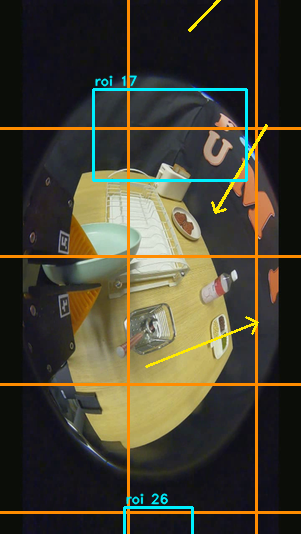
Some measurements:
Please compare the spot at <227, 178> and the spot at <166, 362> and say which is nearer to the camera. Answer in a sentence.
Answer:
It looks like the spot at <166, 362> is nearer.
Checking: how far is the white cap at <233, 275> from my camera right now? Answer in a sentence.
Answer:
Its depth is about 30.6 centimetres.
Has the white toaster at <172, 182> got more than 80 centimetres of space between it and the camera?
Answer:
no
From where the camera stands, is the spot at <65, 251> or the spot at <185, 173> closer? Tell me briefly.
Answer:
Looks like the spot at <65, 251>.
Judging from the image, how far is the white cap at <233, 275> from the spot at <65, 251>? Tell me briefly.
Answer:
approx 41.5 centimetres
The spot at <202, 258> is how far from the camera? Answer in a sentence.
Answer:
Its depth is about 51.9 centimetres.
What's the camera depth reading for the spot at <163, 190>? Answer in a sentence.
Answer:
It's about 57.8 centimetres away.
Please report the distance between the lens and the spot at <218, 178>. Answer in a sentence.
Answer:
The camera is 48.5 centimetres from the spot at <218, 178>.
